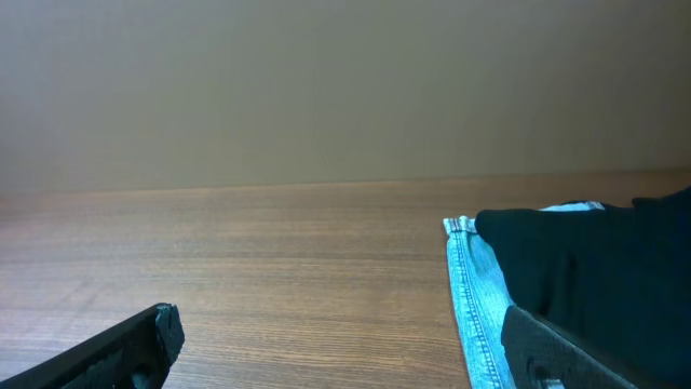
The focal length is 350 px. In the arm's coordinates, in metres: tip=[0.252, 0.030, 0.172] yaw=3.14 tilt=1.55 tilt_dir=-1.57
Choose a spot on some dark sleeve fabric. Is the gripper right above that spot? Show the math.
Dark sleeve fabric: at (596, 264)
Going straight down, the gripper lands: below the picture
Offset right in the picture ≈ 0.235 m
Offset up in the picture ≈ 0.210 m
Picture right, in the arm's axes = (cos(yaw), sin(yaw)) = (cos(3.14), sin(3.14)) = (-1.000, 0.002)
Picture up, in the arm's axes = (-sin(yaw), cos(yaw)) = (-0.002, -1.000)
Move = offset right × picture right + offset up × picture up = 0.235 × (-1.000, 0.002) + 0.210 × (-0.002, -1.000) = (-0.235, -0.210) m
New position = tip + move = (0.252, 0.030) + (-0.235, -0.210) = (0.017, -0.180) m
Distance to move = √((-0.235)² + (-0.210)²) = 0.315 m
Lined up (within 0.02 m)? 0.315 ≥ 0.02, so no
